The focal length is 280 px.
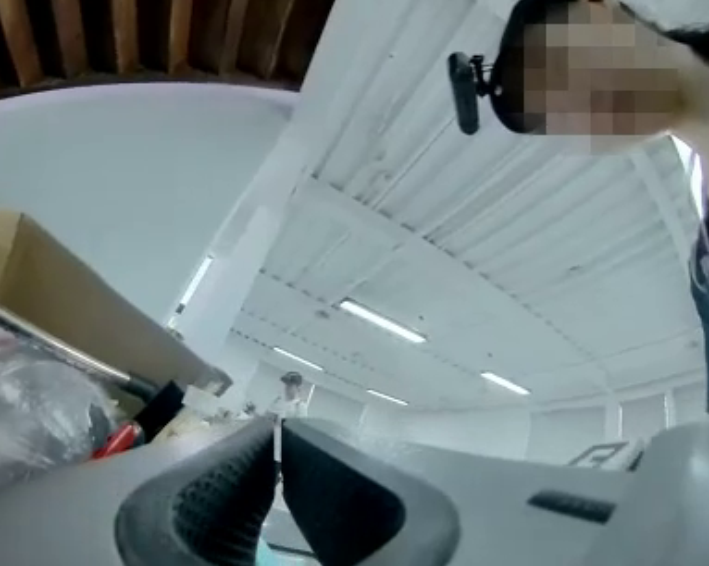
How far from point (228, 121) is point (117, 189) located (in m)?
0.72

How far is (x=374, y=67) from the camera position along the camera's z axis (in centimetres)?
140.7

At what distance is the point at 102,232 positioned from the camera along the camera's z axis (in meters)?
0.77

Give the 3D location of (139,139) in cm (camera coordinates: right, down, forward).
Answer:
(-96.9, -71.0, 97.5)

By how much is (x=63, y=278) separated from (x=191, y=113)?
1277 mm

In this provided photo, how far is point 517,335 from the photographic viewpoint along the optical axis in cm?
338.6

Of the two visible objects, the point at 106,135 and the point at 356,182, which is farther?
the point at 356,182

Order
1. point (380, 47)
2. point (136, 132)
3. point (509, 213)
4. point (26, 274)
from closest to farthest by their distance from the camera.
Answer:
point (26, 274) → point (136, 132) → point (380, 47) → point (509, 213)

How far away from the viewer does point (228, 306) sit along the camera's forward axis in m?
1.74

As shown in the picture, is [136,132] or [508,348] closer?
[136,132]

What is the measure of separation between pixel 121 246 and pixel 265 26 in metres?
1.29

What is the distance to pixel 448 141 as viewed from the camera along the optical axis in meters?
1.74

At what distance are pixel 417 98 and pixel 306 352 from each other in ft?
13.96

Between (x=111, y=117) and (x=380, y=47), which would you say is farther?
(x=380, y=47)

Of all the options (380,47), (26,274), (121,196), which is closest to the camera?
(26,274)

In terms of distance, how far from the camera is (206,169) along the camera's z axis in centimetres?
111.1

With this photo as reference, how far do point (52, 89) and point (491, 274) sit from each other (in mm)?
3522

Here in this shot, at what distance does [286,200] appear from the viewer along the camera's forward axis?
2095 millimetres

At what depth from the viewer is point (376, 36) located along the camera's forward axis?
1244 millimetres

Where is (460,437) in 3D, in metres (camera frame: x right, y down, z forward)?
(2.063, 2.788, 4.910)

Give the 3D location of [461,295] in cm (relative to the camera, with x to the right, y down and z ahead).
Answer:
(112.8, 12.3, 300.3)

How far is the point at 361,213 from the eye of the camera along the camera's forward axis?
2.30m

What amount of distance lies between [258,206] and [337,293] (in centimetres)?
174.5
